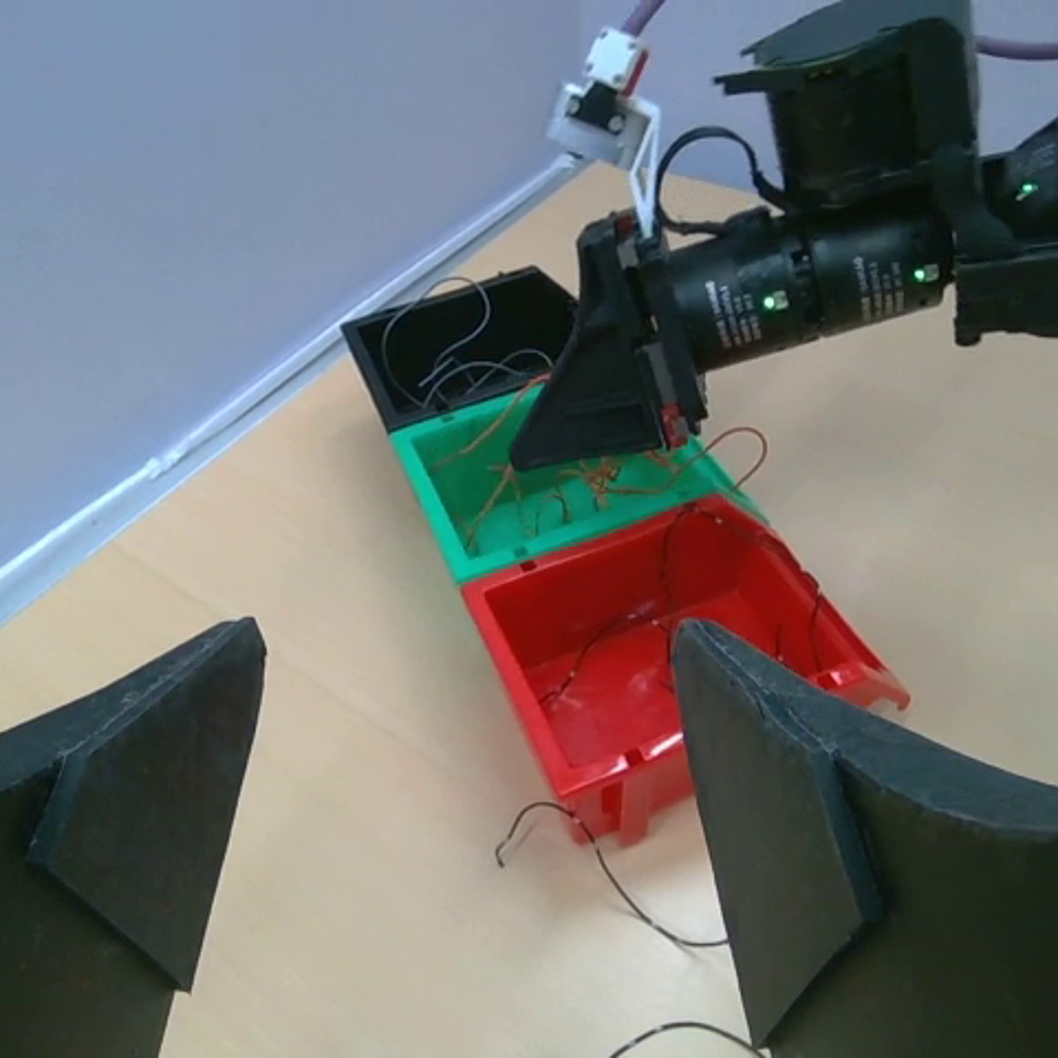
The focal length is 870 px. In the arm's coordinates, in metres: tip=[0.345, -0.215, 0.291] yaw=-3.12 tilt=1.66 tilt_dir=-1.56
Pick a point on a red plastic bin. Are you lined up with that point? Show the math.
Red plastic bin: at (574, 622)
Where the gripper would land, going straight down: (568, 1054)
Gap right in the image ≈ 0.017 m
Gap up in the image ≈ 0.192 m
Image right, in the arm's axes = (cos(yaw), sin(yaw)) = (cos(-3.12), sin(-3.12)) = (-1.000, -0.022)
Image up, in the arm's axes = (-sin(yaw), cos(yaw)) = (0.022, -1.000)
Move = gap right · image right + gap up · image up = 0.017 · (-1.000, -0.022) + 0.192 · (0.022, -1.000) = (-0.013, -0.192) m
New position = tip + move = (0.345, -0.215) + (-0.013, -0.192) = (0.332, -0.407) m
Distance to move = √((-0.013)² + (-0.192)²) = 0.192 m
Lined up (within 0.02 m)? 0.192 ≥ 0.02, so no
